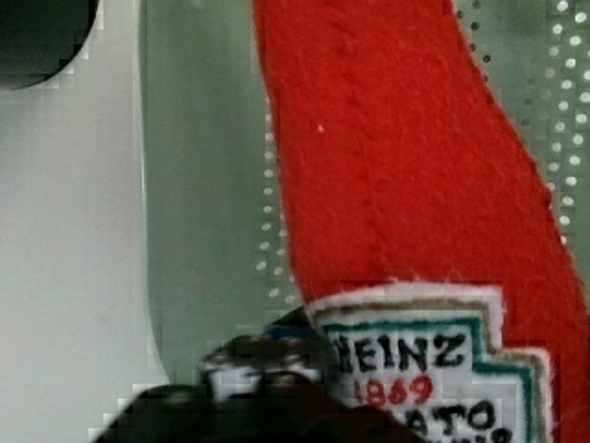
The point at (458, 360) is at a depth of 129 millimeters.
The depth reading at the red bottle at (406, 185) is 133 millimeters.
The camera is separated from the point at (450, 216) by 132 millimeters.
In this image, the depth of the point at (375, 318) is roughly 129 millimeters.
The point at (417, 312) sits 128 millimeters from the camera.
